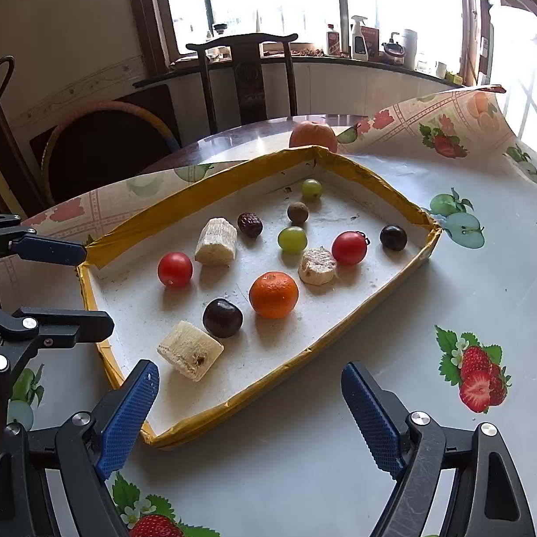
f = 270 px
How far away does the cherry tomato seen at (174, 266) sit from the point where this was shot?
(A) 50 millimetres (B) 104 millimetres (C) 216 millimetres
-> C
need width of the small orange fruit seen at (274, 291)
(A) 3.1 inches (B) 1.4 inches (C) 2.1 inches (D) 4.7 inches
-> B
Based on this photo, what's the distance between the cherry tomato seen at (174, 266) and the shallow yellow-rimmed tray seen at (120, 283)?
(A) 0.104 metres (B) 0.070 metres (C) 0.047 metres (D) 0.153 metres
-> B
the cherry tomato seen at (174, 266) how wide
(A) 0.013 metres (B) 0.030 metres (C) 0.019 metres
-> B
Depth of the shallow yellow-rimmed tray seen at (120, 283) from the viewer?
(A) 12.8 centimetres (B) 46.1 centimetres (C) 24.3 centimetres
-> C
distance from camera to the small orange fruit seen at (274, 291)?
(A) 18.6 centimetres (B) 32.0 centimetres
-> A
